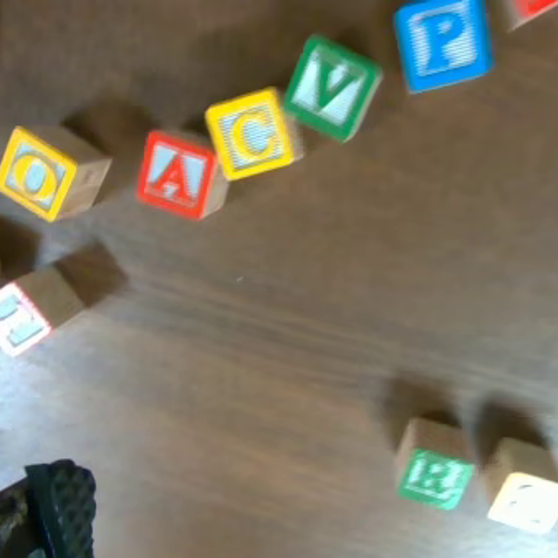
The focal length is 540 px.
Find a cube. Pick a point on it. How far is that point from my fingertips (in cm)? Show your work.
Where the fingertips would meet: at (351, 488), depth ≈ 9.5 cm
Cube: at (179, 174), depth ≈ 22.6 cm
Forward = object depth − fingertip depth = 22.6 − 9.5 = 13.1 cm
Right of the fingertips ≈ -7.4 cm
Down from the fingertips ≈ -8.6 cm
Straight-line distance = √(forward² + right² + down²) = √(13.1² + (-7.4)² + (-8.6)²) = 17.3 cm
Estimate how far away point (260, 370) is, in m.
0.289
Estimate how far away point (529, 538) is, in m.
0.312
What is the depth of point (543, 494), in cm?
26.4
